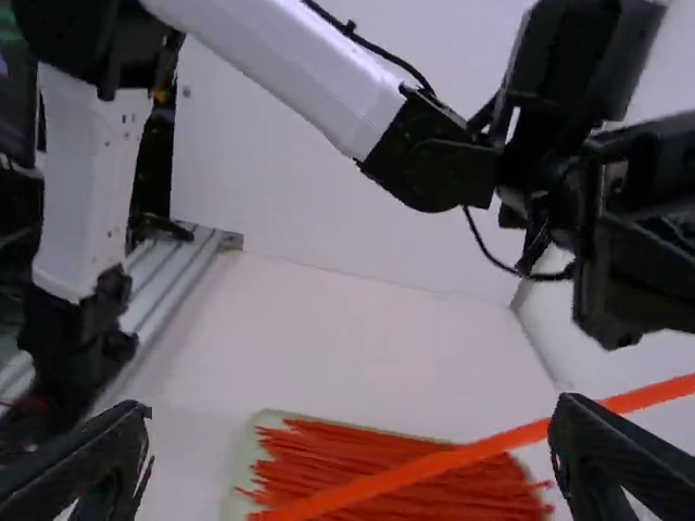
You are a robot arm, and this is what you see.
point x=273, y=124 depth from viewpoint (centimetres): 79.6
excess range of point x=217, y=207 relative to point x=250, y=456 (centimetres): 38.5
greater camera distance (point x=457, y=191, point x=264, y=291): point x=264, y=291
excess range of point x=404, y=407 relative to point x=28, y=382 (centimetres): 17.7
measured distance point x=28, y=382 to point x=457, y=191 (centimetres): 47.3
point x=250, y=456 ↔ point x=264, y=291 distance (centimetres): 35.8
